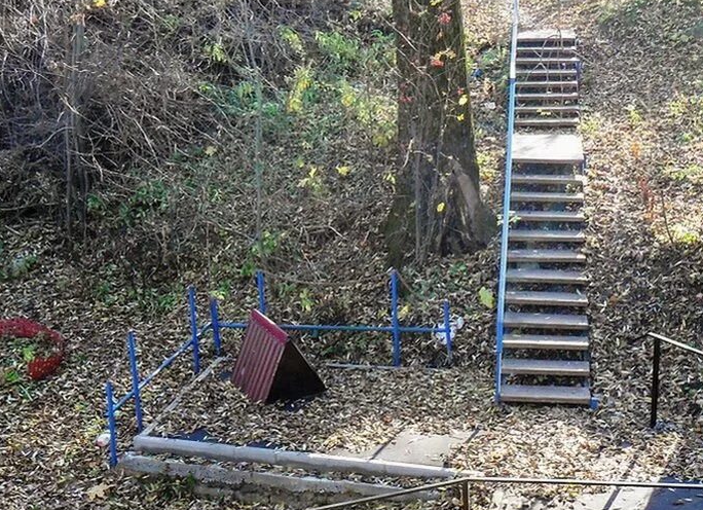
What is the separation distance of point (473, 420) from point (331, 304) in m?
3.18

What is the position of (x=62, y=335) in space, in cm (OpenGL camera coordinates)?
(-391, -109, -1160)

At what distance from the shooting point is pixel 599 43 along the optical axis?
59.1ft

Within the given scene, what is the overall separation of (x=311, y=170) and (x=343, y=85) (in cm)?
202

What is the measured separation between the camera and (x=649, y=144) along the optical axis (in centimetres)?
1360

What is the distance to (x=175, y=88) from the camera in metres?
14.4

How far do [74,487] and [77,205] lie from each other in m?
6.20

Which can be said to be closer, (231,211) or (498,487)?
(498,487)

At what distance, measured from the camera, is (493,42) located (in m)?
18.0

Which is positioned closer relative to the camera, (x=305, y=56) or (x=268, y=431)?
(x=268, y=431)

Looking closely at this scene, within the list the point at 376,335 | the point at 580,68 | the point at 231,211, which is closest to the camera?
the point at 376,335

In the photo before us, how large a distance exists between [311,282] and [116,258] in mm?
3369

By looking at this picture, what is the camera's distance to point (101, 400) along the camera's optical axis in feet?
33.6

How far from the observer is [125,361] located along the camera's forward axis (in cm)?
1114

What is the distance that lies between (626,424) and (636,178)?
16.4 ft

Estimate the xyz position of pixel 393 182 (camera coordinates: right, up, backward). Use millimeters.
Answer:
(600, 1052, -12620)

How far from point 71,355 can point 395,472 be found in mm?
5259

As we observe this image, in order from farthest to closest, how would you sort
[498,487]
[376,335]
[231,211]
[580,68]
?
[580,68]
[231,211]
[376,335]
[498,487]

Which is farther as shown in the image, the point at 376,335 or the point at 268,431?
the point at 376,335

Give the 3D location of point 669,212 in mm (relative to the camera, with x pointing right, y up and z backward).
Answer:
(4166, 559, -11475)

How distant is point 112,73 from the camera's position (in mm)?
13847

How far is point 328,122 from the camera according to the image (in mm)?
14964

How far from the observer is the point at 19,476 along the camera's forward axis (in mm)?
8865
